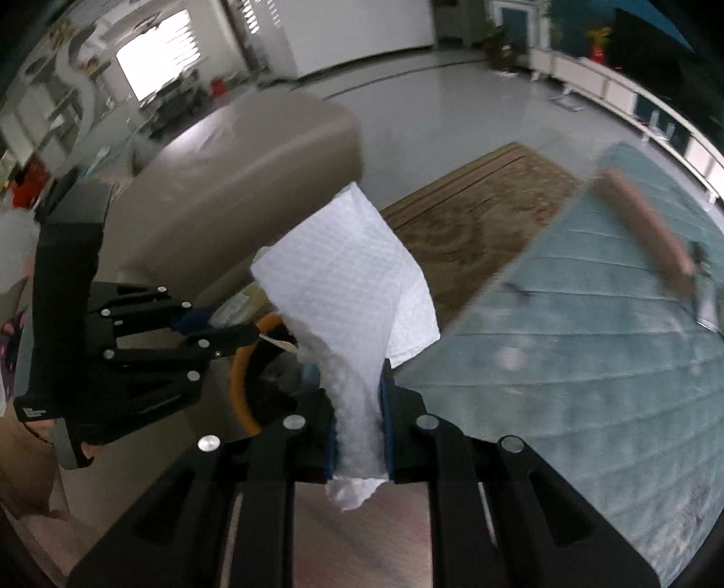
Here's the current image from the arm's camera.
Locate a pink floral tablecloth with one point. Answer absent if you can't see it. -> absent
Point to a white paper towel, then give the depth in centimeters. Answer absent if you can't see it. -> <349, 290>, 11 cm
